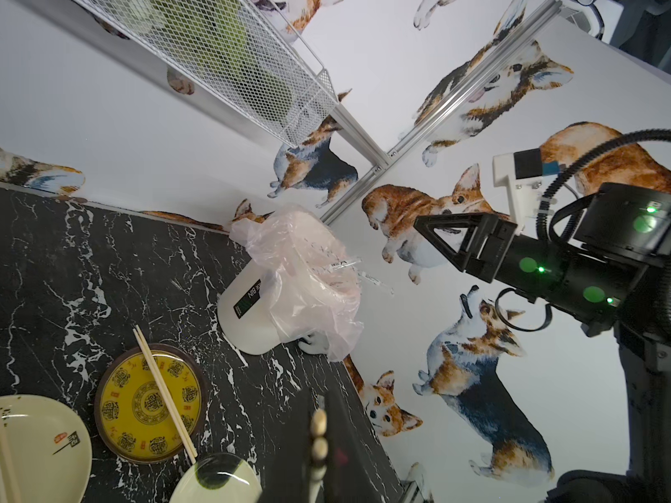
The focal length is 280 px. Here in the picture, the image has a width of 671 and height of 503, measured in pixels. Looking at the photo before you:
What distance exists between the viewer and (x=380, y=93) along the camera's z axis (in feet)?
2.231

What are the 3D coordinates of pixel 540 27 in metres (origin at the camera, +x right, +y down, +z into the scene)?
(0.514, -0.531, 0.734)

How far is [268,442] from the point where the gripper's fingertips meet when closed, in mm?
490

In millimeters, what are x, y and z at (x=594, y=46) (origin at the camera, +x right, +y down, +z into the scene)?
(596, -444, 680)

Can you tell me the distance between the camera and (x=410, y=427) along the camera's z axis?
0.777 meters

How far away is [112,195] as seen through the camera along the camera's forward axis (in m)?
0.531

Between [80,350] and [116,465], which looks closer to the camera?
[116,465]

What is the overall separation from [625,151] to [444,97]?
1.347 ft

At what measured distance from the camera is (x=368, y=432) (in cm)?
72.1

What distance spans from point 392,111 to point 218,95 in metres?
0.515

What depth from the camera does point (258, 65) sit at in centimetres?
35.8

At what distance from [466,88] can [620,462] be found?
845mm

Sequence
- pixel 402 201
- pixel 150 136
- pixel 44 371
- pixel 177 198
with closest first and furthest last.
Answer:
1. pixel 44 371
2. pixel 150 136
3. pixel 177 198
4. pixel 402 201

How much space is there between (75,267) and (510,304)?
0.869 metres

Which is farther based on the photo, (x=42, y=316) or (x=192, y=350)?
(x=192, y=350)

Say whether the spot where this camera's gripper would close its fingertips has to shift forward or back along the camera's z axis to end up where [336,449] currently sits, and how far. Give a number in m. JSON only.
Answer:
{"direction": "back", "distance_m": 0.027}

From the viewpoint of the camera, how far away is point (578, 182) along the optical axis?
670mm

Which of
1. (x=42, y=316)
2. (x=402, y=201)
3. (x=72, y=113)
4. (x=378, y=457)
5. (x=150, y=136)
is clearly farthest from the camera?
(x=402, y=201)

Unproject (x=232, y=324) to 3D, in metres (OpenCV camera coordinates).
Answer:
(-0.201, 0.130, 0.534)

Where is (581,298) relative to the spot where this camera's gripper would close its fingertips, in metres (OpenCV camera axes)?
(0.243, -0.006, 0.193)

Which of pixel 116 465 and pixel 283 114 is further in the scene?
pixel 283 114

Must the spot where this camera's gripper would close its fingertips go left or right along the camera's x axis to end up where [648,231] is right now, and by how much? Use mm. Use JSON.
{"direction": "right", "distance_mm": 274}

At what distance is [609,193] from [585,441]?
0.576m

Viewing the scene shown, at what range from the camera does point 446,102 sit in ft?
2.651

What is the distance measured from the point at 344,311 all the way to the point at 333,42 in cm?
47.0

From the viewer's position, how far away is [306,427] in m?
0.076

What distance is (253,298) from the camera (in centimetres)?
50.1
